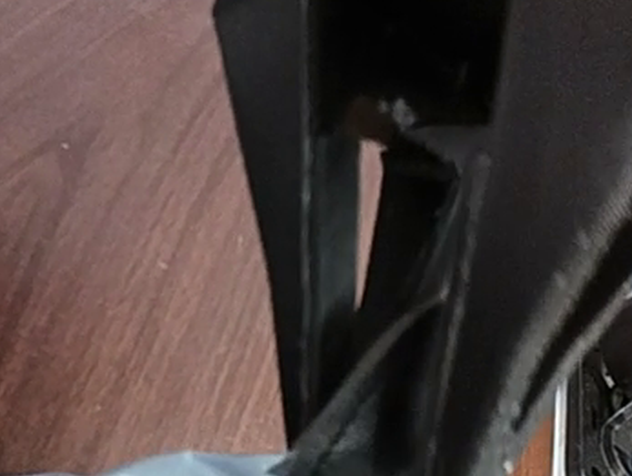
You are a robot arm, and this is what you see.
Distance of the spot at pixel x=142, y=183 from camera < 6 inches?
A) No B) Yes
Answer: A
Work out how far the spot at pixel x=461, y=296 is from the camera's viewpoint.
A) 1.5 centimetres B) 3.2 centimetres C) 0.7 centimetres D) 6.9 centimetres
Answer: D
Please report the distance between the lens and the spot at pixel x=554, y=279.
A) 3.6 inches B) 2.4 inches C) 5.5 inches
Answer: B
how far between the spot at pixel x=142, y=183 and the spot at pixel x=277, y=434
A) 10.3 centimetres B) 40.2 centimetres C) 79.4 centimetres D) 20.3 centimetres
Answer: A
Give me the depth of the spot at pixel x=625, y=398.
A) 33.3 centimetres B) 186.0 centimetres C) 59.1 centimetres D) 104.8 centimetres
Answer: A
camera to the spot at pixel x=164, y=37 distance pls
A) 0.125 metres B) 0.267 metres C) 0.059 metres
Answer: B
